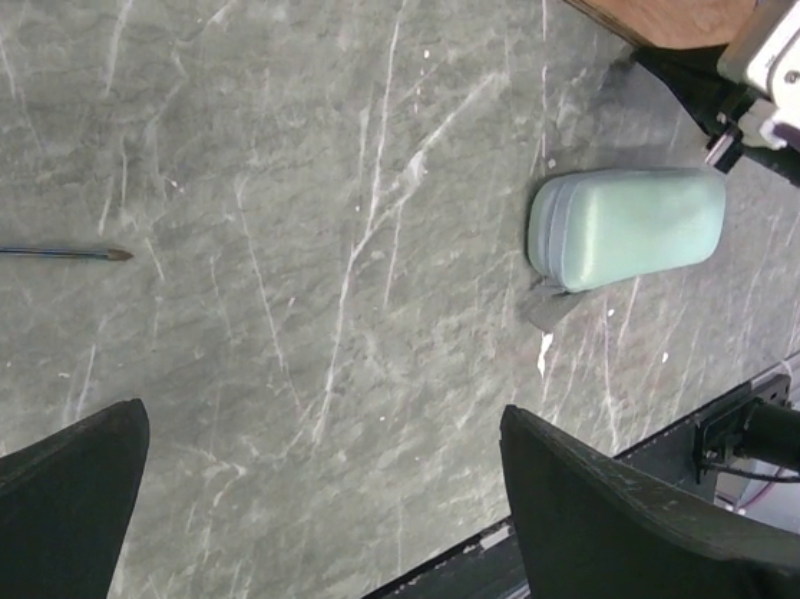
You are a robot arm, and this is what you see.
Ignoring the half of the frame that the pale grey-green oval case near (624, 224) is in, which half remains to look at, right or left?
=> Left.
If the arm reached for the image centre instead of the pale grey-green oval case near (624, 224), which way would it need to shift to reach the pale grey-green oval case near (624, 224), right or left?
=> Right.
